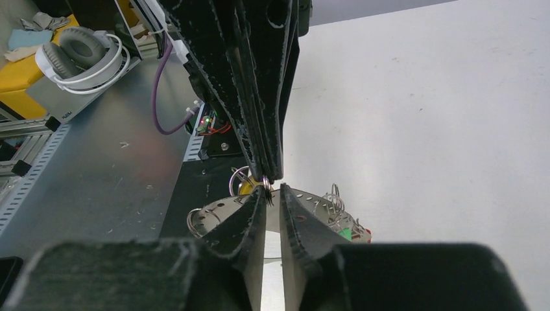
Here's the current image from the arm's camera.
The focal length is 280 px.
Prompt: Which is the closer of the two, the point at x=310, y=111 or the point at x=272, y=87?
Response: the point at x=272, y=87

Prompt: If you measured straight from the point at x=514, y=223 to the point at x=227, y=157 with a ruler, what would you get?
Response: approximately 39.2 cm

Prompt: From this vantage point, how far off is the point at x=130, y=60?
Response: approximately 69.7 cm

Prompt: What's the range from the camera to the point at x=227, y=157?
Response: approximately 47.3 cm

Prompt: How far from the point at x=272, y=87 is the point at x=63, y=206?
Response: approximately 55.9 cm

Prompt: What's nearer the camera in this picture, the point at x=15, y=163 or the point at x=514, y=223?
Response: the point at x=514, y=223

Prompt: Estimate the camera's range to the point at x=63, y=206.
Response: approximately 50.3 cm

